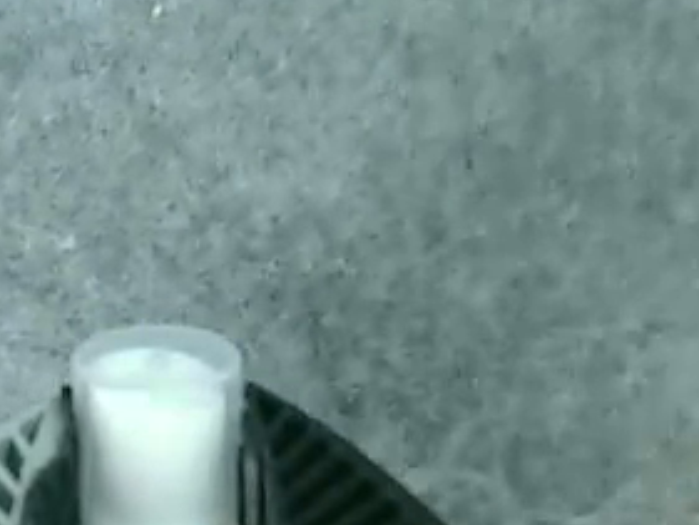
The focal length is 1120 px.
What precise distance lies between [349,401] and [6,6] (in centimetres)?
10.1

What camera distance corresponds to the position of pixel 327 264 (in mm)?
220

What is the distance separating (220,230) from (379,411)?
0.050m

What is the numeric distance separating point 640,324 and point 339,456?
0.432ft

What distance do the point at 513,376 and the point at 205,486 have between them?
11.7 cm

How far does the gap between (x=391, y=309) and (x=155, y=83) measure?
64 millimetres

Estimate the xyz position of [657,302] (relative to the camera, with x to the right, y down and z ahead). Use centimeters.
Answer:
(6.2, 0.8, 23.7)

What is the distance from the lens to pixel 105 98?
20.6 centimetres

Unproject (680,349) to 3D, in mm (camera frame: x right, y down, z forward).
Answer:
(68, 18, 240)

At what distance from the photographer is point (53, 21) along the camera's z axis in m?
0.201

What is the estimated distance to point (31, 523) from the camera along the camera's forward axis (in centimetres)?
10.7

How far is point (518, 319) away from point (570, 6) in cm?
6.1

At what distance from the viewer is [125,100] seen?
206mm

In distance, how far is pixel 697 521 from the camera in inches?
9.82

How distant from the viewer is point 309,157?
21.6 cm

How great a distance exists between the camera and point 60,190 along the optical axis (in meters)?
0.207

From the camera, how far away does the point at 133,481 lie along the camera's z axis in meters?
0.125

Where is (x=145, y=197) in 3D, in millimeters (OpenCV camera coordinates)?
(-39, -12, 210)
